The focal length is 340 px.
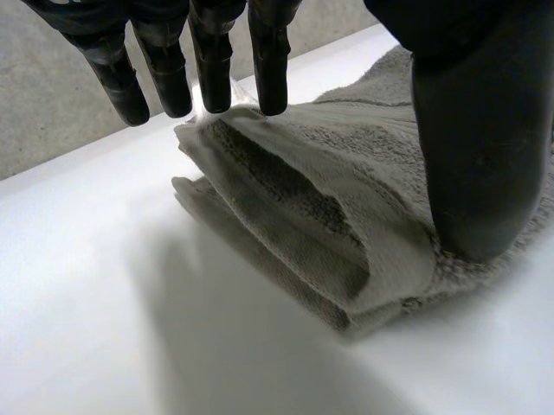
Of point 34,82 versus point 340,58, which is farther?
point 340,58

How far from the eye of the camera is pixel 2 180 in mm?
542

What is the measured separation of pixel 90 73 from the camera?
0.567 m

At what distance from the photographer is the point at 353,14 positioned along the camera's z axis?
81.9 cm

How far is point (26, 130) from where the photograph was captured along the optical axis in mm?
544

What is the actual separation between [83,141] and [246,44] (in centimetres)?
36.8

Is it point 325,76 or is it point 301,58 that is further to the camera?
point 301,58

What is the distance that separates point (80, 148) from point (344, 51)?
53.9 centimetres

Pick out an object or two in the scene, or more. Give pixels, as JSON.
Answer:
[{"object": "towel", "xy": [312, 207]}]

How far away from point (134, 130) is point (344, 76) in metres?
0.355

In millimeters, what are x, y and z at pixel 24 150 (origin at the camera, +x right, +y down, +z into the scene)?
(-414, -98, 551)

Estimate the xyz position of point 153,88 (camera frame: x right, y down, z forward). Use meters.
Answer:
(-0.230, -0.226, 0.626)

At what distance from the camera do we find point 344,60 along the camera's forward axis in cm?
63.1

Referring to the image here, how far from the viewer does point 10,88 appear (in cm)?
51.8

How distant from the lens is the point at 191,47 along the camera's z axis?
63.8 centimetres

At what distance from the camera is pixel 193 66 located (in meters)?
0.651

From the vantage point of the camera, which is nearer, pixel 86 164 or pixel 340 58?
pixel 86 164

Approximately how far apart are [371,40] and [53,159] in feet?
2.192
